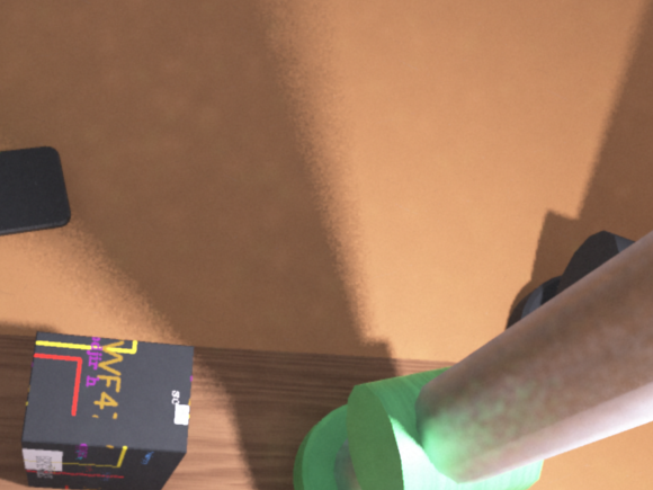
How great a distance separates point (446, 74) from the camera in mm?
873

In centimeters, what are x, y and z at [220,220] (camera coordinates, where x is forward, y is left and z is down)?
(74.8, 8.8, -2.1)

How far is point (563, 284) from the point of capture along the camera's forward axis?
72.1 centimetres

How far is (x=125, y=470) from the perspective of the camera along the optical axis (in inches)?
21.94

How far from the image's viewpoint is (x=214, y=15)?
82.9cm

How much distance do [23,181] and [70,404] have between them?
26.9 cm

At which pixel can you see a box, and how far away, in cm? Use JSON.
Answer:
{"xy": [106, 413], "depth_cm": 50.0}

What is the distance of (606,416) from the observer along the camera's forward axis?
1.205 ft

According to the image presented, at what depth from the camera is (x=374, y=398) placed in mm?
522

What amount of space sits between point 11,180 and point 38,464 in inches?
9.99

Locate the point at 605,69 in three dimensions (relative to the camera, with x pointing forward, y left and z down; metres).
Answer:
(0.931, -0.281, -0.177)

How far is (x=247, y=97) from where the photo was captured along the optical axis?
31.60 inches

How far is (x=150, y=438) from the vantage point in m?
0.501
